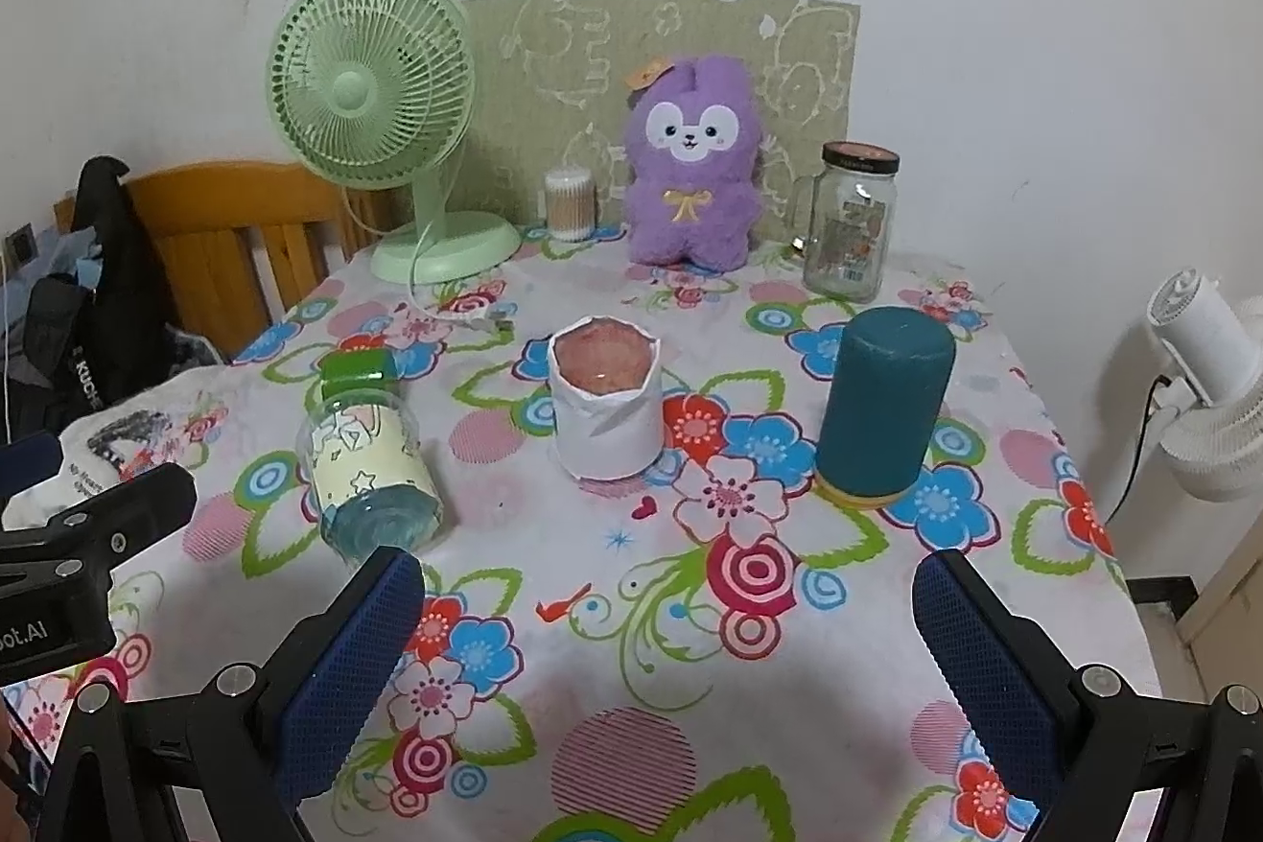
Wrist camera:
- In a smallest-to-largest lineup, would putting the purple plush before the teal cylinder at (898, 351) be a mistake?
1. no
2. yes
- 2
- If the items were listed from top to bottom as they appear in the image, would the teal cylinder at (898, 351) come before the purple plush?
1. no
2. yes
- 1
- When rendering a z-buffer whose values increase with distance from the camera, which has the smaller value, the teal cylinder at (898, 351) or the green fan?
1. the teal cylinder
2. the green fan
- 1
- With two side-by-side cameras at this spot, which would have the smaller pixel offset between views: the teal cylinder at (898, 351) or the green fan?
1. the teal cylinder
2. the green fan
- 2
- Compared with the teal cylinder at (898, 351), which side edge of the frame is the purple plush closer to, left or right?
1. left
2. right
- 1
- Reading the picture as a north-up map, is the teal cylinder at (898, 351) further south than the purple plush?
1. no
2. yes
- 2
